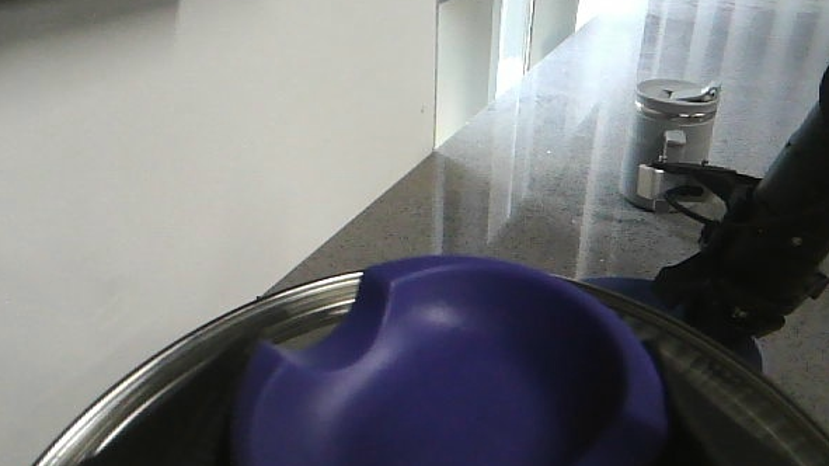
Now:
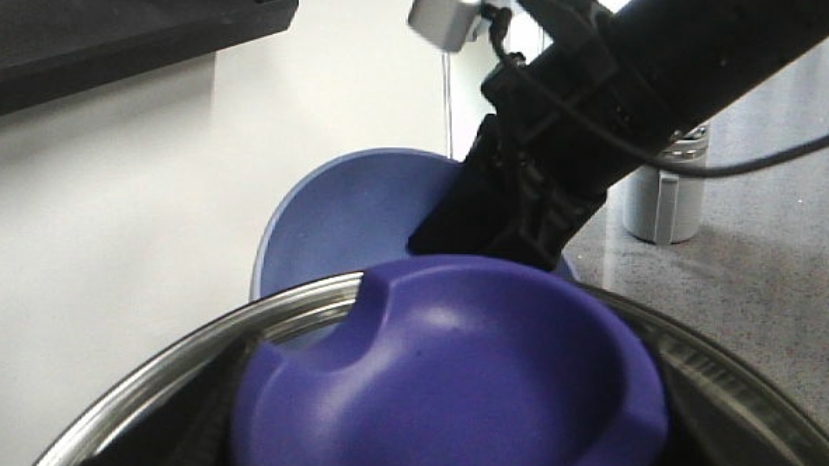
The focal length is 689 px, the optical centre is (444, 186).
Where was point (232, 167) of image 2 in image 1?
[198, 95]
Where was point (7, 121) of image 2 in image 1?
out of view
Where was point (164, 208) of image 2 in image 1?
[117, 135]
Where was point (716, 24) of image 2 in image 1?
moved
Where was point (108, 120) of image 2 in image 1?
[50, 22]
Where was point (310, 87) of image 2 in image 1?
[292, 13]
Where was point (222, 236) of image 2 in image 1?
[184, 173]
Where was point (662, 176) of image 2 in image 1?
[668, 138]
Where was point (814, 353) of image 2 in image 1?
[821, 334]
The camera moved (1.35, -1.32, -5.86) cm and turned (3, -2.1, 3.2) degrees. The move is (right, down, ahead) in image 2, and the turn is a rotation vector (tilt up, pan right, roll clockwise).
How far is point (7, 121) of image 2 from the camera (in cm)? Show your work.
In image 1: out of view, so can't triangulate
Depth by eye ≈ 37.2 cm
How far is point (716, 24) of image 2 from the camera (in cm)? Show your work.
In image 1: it moved, so can't triangulate
Depth by eye ≈ 24.8 cm
